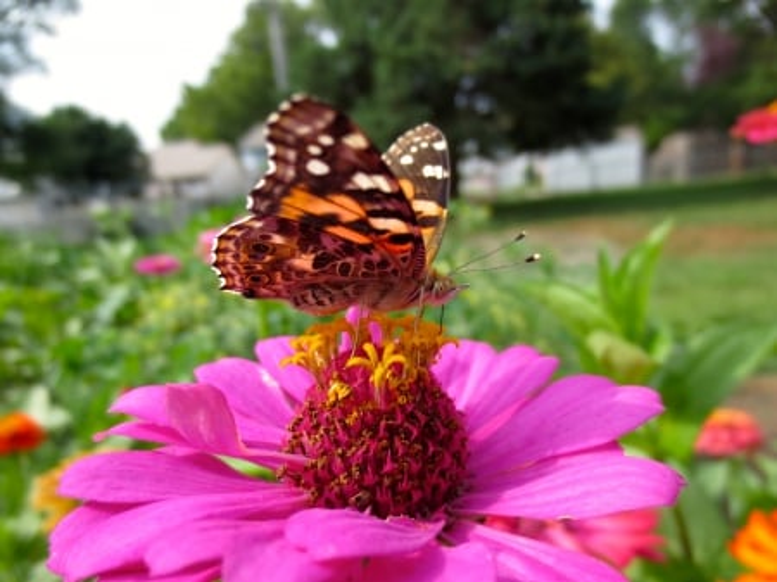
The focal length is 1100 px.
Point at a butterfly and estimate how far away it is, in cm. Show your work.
Pixel: (341, 216)
Opposite edges: (214, 242), (448, 196)
Span in the image = √((448 − 214)² + (242 − 196)²) = 238 px
Real span ≈ 3.7 cm
Distance from the camera = focal length × real span ÷ span in the image = 1100 × 3.7 ÷ 238 = 17.1 cm
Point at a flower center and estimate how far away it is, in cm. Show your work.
Pixel: (377, 422)
Opposite edges: (360, 322), (394, 513)
Span in the image = √((394 − 360)² + (513 − 322)²) = 194 px
Real span ≈ 2.8 cm
Distance from the camera = focal length × real span ÷ span in the image = 1100 × 2.8 ÷ 194 = 15.9 cm
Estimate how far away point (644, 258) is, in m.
0.214
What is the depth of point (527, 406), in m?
0.167
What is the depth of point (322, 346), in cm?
16.6
